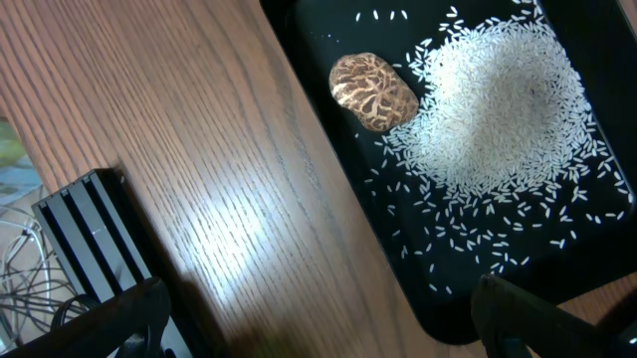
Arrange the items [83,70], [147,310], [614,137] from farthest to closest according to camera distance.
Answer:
[83,70] → [614,137] → [147,310]

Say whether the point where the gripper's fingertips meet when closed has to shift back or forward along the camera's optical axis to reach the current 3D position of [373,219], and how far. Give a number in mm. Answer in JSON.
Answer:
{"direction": "forward", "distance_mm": 145}

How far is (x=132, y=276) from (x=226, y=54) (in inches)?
7.18

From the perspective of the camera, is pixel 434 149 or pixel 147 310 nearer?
pixel 147 310

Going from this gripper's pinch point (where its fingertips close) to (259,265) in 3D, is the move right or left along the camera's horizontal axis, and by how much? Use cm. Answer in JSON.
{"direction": "left", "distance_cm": 4.7}

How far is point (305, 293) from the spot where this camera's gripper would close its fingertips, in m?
0.166

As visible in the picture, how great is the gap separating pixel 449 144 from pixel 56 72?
313mm

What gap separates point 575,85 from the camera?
224 mm

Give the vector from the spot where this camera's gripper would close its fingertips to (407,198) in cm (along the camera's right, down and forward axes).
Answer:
(6.5, -2.0, 14.3)

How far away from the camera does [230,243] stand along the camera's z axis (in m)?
0.254

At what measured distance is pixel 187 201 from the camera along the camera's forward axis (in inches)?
10.02

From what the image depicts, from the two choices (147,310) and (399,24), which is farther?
(399,24)

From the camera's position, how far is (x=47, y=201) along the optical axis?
0.796 ft

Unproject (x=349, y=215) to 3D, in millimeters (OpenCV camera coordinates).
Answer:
(22, 27, 246)

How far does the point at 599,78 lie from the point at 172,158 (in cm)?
30.9

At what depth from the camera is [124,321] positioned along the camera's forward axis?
0.075m

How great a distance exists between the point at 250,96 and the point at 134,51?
100 mm

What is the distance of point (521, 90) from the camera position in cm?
22.7

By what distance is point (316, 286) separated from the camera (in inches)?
9.85

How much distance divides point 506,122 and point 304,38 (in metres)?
0.158

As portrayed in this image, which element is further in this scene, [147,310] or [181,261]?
[181,261]

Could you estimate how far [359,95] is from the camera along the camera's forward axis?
21.5cm

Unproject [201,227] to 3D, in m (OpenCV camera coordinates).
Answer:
(-0.094, 0.038, 0.255)

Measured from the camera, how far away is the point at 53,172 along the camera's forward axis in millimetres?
262

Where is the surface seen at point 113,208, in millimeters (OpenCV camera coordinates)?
(-155, 22, 239)

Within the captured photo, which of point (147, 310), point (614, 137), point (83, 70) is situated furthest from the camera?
point (83, 70)

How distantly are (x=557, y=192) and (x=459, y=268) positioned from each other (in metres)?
0.089
